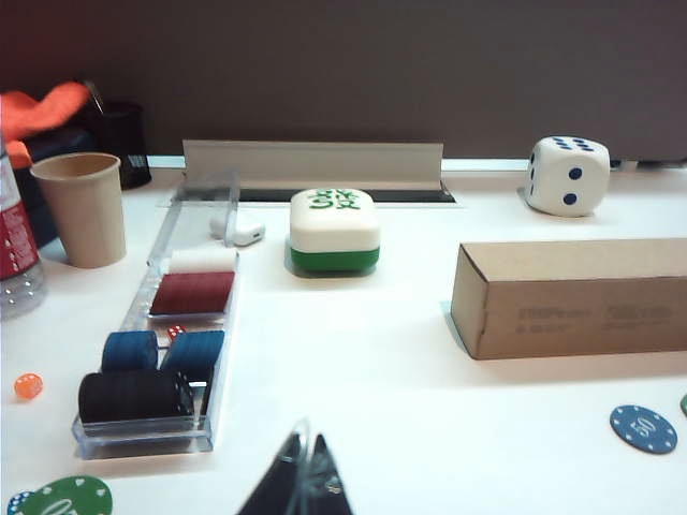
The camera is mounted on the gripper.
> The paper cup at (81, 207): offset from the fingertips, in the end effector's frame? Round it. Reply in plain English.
Measured from the fingertips in the tool frame, the paper cup at (81, 207) lies 23 cm to the left, 9 cm down and 33 cm forward.
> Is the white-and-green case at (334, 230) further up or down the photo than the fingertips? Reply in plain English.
In the photo, the white-and-green case at (334, 230) appears further up.
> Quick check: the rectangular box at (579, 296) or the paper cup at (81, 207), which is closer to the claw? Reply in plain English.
Of the two candidates, the rectangular box at (579, 296) and the paper cup at (81, 207), the one nearest the TCP is the rectangular box.
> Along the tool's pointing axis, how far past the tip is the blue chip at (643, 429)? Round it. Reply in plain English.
Looking down the gripper's axis, the fingertips are behind the blue chip at (643, 429) by 16 cm.
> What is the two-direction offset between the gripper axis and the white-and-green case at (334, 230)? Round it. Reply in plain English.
Aligning the claw with the white-and-green case at (334, 230) in the end effector's frame takes 1 cm to the left and 11 cm down.
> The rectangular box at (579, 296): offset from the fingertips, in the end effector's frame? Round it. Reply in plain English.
The fingertips will meet the rectangular box at (579, 296) after a gripper-frame move of 17 cm to the right, 11 cm down and 23 cm forward.
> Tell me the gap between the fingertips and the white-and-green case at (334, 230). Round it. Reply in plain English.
The Euclidean distance from the gripper fingertips to the white-and-green case at (334, 230) is 35 cm.
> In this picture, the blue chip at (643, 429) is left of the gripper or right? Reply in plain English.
Relative to my fingers, the blue chip at (643, 429) is on my right.
